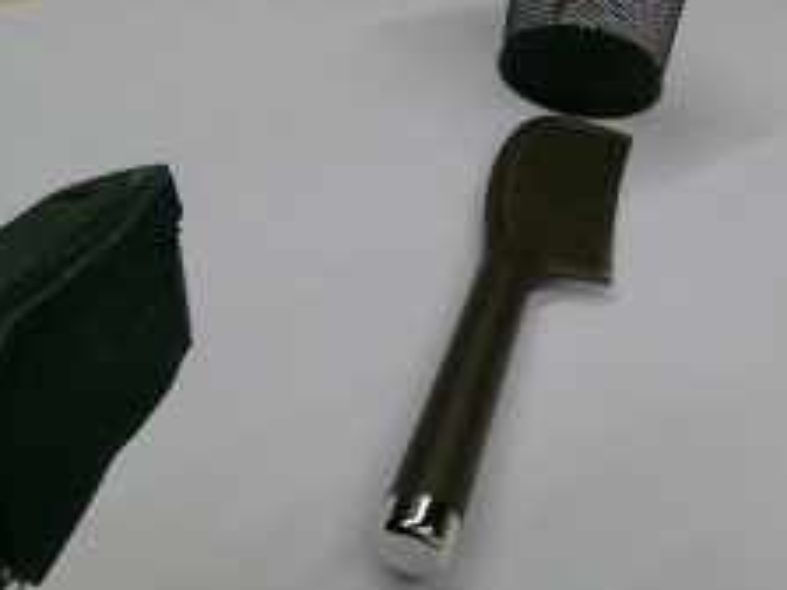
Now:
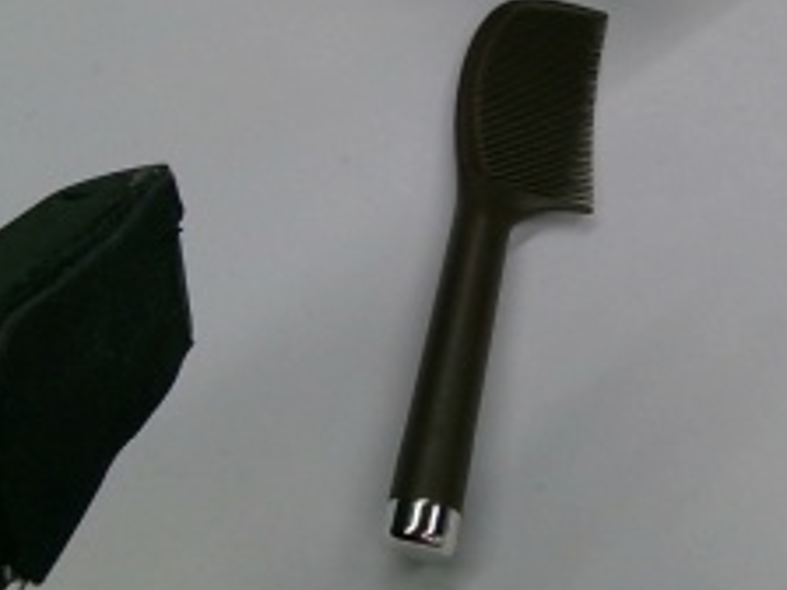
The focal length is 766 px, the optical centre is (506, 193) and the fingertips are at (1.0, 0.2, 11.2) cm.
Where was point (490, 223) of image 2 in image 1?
[513, 273]
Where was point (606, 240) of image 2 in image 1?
[623, 312]
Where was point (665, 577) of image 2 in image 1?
out of view
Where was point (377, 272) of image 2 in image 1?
[398, 314]
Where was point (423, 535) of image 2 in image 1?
[420, 531]
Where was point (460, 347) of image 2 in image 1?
[476, 369]
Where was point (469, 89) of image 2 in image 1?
[501, 175]
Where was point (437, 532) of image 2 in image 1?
[435, 530]
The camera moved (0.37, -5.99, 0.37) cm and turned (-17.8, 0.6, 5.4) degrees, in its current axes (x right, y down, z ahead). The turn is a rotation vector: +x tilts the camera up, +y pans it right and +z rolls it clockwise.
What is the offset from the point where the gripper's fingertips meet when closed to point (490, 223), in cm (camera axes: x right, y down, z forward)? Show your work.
Same point in image 1: (513, 273)
Lens distortion: small
Without the rotation = (513, 273) rotated by (17.8, -0.6, -5.4) degrees = (501, 32)
Parallax in y = 32 − 223 = -191 px
Pixels from centre = 32 − 193 = -161 px
Depth = (focal length × move down − pixels from centre × move ahead) / parallax = (766 × (-5.99) − (-161) × 0.37) / (-191) = (-4588.34 − (-59.57)) / (-191) = -4528.77 / (-191) = 23.7 cm
Right of the camera = (x − centre x) × depth / focal length = (490 − 506) × 23.7 / 766 = -0.5 cm
Down from the camera = (y − centre y) × depth / focal length = (223 − 193) × 23.7 / 766 = 0.9 cm
Offset = (right, down, depth) − fingertips = (-0.5, 0.9, 23.7) − (1.0, 0.2, 11.2) = (-1.5, 0.7, 12.5) cm
Between the fingers? no
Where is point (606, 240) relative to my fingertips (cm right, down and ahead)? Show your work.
Same point in image 1: (623, 312)
Lens distortion: small
Without the rotation = (623, 312) rotated by (17.8, -0.6, -5.4) degrees = (614, 61)
Parallax in y = 61 − 240 = -179 px
Pixels from centre = 61 − 193 = -132 px
Depth = (focal length × move down − pixels from centre × move ahead) / parallax = (766 × (-5.99) − (-132) × 0.37) / (-179) = (-4588.34 − (-48.84)) / (-179) = -4539.5 / (-179) = 25.4 cm
Right of the camera = (x − centre x) × depth / focal length = (606 − 506) × 25.4 / 766 = 3.3 cm
Down from the camera = (y − centre y) × depth / focal length = (240 − 193) × 25.4 / 766 = 1.6 cm
Offset = (right, down, depth) − fingertips = (3.3, 1.6, 25.4) − (1.0, 0.2, 11.2) = (2.3, 1.4, 14.2) cm
Between the fingers? no
